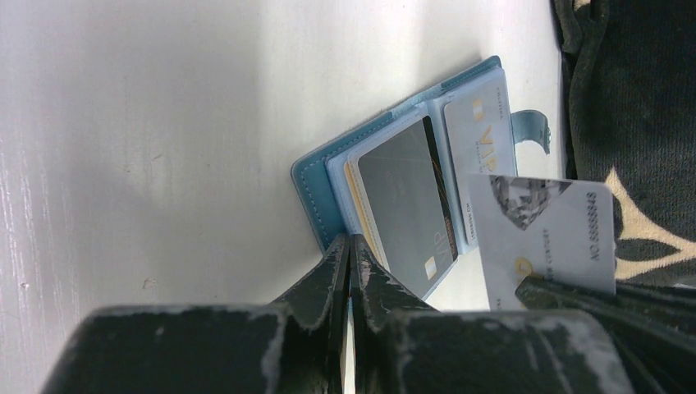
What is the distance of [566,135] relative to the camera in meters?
0.35

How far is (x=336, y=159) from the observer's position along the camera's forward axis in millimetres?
135

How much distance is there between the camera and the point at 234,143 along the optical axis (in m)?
0.12

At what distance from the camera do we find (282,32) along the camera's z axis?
4.90 inches

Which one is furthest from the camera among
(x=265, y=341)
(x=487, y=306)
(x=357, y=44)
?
(x=487, y=306)

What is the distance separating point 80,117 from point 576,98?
35.8 cm

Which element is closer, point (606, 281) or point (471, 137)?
point (606, 281)

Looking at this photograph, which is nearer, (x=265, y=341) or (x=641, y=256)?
(x=265, y=341)

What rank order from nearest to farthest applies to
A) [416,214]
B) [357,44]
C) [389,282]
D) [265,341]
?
[265,341] < [389,282] < [357,44] < [416,214]

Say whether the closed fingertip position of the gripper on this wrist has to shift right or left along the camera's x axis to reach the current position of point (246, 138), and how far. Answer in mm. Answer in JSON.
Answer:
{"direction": "left", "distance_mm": 34}

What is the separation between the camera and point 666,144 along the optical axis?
282mm

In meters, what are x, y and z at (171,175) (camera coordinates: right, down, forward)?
(-0.054, -0.007, 0.104)

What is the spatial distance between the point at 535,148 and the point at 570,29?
10.2 centimetres

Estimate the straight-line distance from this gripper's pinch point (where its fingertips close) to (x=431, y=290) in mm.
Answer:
65

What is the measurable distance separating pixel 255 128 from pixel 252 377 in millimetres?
103

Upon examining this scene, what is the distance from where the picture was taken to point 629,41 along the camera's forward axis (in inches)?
11.49

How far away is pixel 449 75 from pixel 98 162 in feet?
0.56

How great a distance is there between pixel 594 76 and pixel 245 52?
32.0cm

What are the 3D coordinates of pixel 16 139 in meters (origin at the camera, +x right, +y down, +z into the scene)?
(-0.077, -0.013, 0.080)

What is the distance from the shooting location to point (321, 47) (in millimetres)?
136

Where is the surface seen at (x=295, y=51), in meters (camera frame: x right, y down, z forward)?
(-0.021, -0.054, 0.129)

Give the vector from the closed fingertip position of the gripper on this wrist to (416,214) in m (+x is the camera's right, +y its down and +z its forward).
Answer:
(0.032, -0.011, 0.021)

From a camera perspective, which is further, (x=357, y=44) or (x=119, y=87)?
(x=357, y=44)

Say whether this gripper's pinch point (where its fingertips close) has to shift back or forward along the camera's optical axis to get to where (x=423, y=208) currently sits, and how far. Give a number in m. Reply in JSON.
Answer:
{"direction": "forward", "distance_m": 0.025}

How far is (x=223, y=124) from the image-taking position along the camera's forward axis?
11.3 cm

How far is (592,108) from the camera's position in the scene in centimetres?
31.2

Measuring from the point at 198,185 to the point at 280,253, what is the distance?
4.0cm
